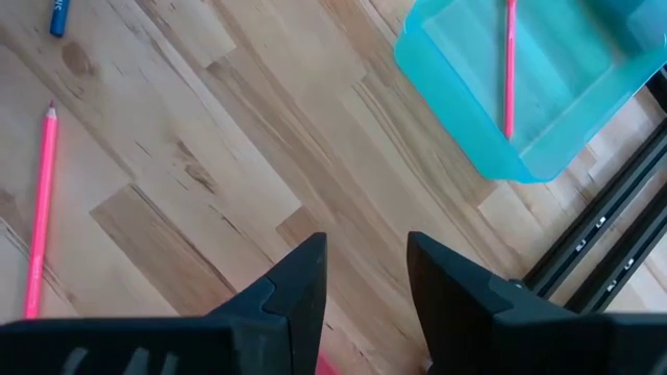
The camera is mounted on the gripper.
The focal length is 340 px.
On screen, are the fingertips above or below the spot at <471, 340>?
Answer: above
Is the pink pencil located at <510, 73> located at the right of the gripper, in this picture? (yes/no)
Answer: yes
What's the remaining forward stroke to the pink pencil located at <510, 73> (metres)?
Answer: 0.284 metres
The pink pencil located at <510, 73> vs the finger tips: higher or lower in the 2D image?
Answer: higher
